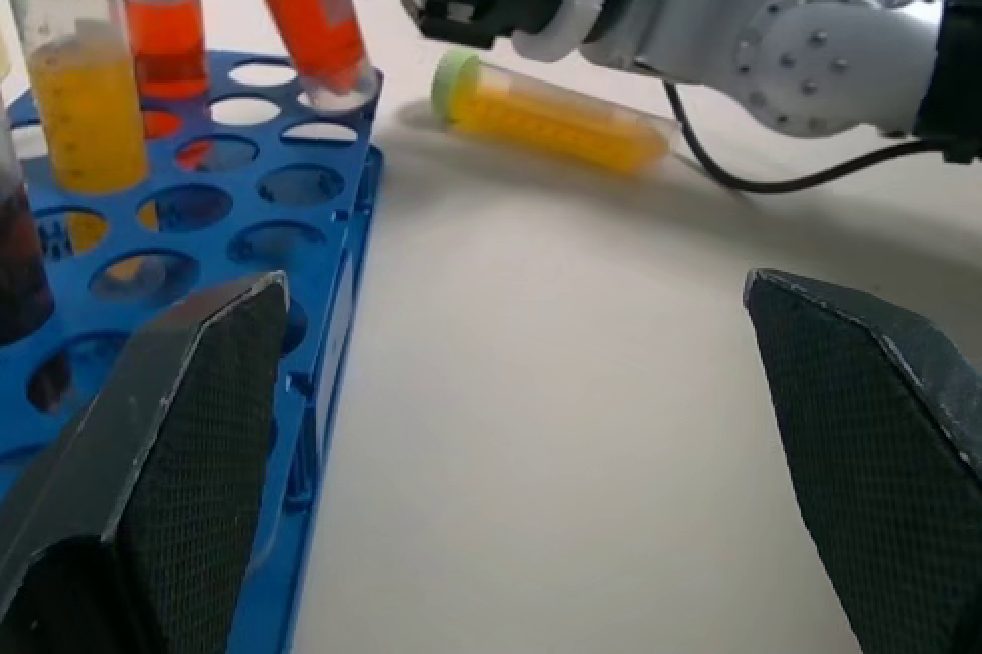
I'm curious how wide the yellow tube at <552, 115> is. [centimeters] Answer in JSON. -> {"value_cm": 3.2}
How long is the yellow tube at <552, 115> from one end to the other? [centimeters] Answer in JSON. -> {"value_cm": 11.2}
